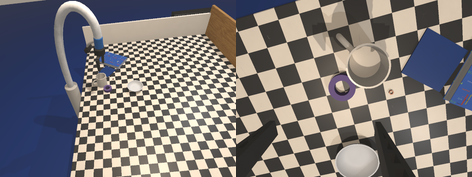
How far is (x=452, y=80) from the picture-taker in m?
0.295

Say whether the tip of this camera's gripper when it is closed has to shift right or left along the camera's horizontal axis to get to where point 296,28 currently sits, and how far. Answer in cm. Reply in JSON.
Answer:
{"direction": "left", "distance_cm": 8.9}

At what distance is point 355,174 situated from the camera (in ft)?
1.136

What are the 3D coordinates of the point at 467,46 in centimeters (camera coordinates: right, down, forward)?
(22.8, -8.4, 27.6)

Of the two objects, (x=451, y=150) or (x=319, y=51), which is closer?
(x=319, y=51)

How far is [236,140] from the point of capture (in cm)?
34.0

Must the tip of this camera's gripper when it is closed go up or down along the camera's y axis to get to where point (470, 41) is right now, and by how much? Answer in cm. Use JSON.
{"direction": "up", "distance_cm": 12.6}

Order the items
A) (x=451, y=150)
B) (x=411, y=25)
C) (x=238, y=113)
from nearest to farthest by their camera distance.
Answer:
1. (x=411, y=25)
2. (x=238, y=113)
3. (x=451, y=150)

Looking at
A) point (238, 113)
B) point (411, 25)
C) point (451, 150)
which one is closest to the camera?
point (411, 25)

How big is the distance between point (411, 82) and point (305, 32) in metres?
0.244

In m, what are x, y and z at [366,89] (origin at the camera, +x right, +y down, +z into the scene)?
(0.026, 0.002, 0.301)

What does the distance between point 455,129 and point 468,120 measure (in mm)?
34

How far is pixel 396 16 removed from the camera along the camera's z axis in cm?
26.1

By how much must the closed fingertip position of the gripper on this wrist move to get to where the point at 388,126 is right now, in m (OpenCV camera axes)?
(0.107, 0.059, 0.217)

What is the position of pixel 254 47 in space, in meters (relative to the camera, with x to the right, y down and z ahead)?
(-0.201, -0.083, 0.278)

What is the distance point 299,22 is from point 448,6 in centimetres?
28.3

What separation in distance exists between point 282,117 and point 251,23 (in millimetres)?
206

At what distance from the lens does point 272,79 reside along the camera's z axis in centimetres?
29.6

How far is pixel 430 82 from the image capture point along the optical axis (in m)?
0.292

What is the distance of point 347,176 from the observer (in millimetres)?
340

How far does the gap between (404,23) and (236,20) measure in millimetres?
324

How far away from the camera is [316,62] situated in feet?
0.937

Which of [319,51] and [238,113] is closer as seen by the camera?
[319,51]

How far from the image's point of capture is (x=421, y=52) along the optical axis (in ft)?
0.902

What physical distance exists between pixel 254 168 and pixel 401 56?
0.462 m

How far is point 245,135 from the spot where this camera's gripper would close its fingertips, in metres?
0.342

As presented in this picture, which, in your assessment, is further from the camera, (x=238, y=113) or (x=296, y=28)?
(x=238, y=113)
